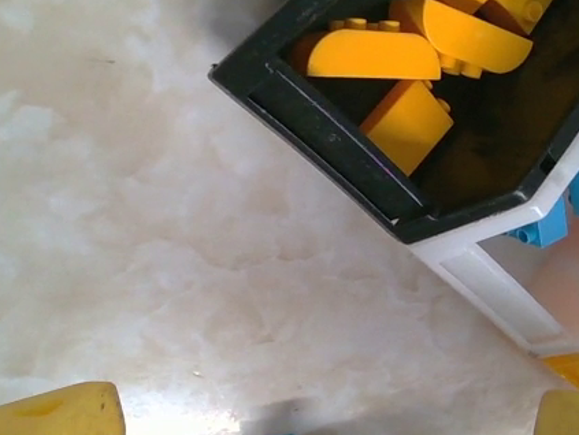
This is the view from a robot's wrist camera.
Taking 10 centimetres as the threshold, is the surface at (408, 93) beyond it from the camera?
yep

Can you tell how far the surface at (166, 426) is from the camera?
26.9 centimetres

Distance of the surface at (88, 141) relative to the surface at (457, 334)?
22.9 centimetres

